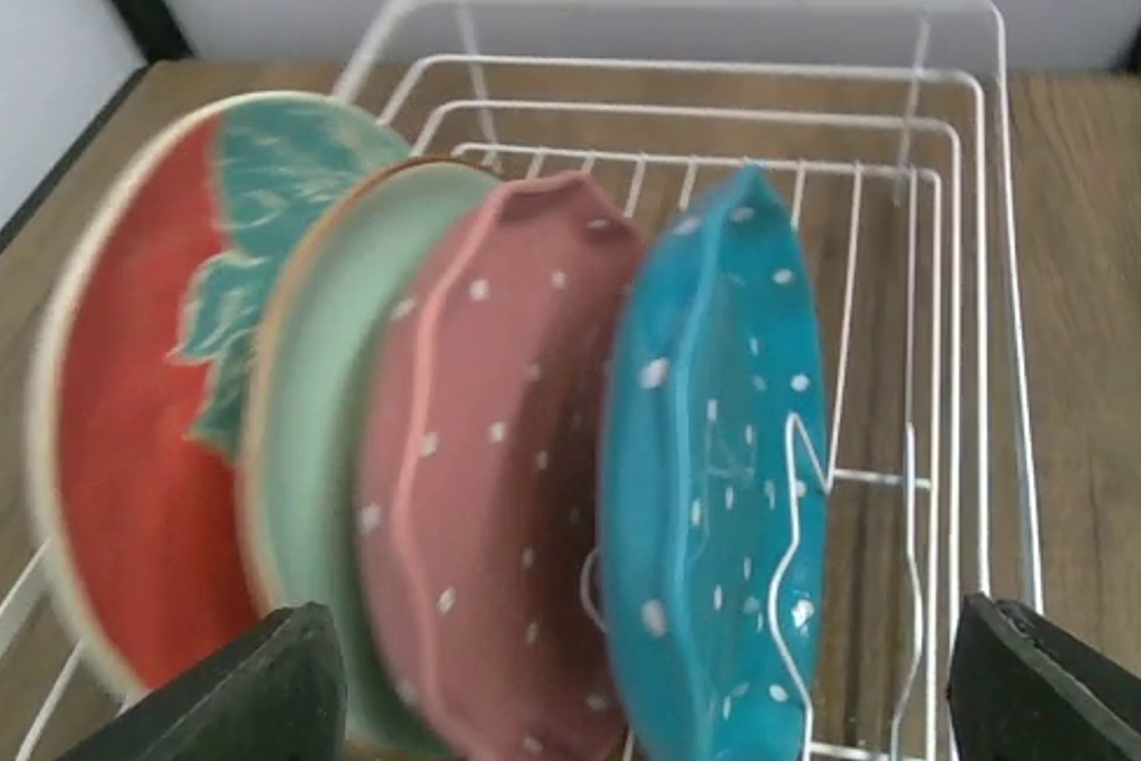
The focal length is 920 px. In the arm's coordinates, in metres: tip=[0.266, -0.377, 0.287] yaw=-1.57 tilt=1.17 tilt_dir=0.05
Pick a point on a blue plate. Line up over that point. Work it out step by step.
Blue plate: at (733, 715)
Going straight down, the gripper lands: below the image
Error right in the image ~ 0.005 m
Error up in the image ~ 0.069 m
Image right, in the arm's axes = (cos(yaw), sin(yaw)) = (cos(-1.57), sin(-1.57)) = (0.001, -1.000)
Image up, in the arm's axes = (-sin(yaw), cos(yaw)) = (1.000, 0.001)
Move = error right * image right + error up * image up = 0.005 * (0.001, -1.000) + 0.069 * (1.000, 0.001) = (0.069, -0.005) m
Target = tip + move = (0.266, -0.377) + (0.069, -0.005) = (0.335, -0.382) m
Length of the move = sqrt(0.069**2 + (-0.005)**2) = 0.069 m
Lined up before the move (within 0.02 m)? 0.069 >= 0.02, so no
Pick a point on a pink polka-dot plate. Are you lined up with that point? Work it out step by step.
Pink polka-dot plate: at (488, 376)
Going straight down, the gripper lands: below the image
Error right in the image ~ -0.060 m
Error up in the image ~ 0.135 m
Image right, in the arm's axes = (cos(yaw), sin(yaw)) = (cos(-1.57), sin(-1.57)) = (0.001, -1.000)
Image up, in the arm's axes = (-sin(yaw), cos(yaw)) = (1.000, 0.001)
Move = error right * image right + error up * image up = -0.060 * (0.001, -1.000) + 0.135 * (1.000, 0.001) = (0.135, 0.060) m
Target = tip + move = (0.266, -0.377) + (0.135, 0.060) = (0.401, -0.317) m
Length of the move = sqrt(0.135**2 + 0.060**2) = 0.148 m
Lined up (within 0.02 m)? 0.148 >= 0.02, so no
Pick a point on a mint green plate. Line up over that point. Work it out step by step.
Mint green plate: at (365, 248)
Going straight down, the gripper lands: below the image
Error right in the image ~ -0.091 m
Error up in the image ~ 0.159 m
Image right, in the arm's axes = (cos(yaw), sin(yaw)) = (cos(-1.57), sin(-1.57)) = (0.001, -1.000)
Image up, in the arm's axes = (-sin(yaw), cos(yaw)) = (1.000, 0.001)
Move = error right * image right + error up * image up = -0.091 * (0.001, -1.000) + 0.159 * (1.000, 0.001) = (0.159, 0.091) m
Target = tip + move = (0.266, -0.377) + (0.159, 0.091) = (0.425, -0.286) m
Length of the move = sqrt(0.159**2 + 0.091**2) = 0.183 m
Lined up before the move (within 0.02 m)? 0.183 >= 0.02, so no
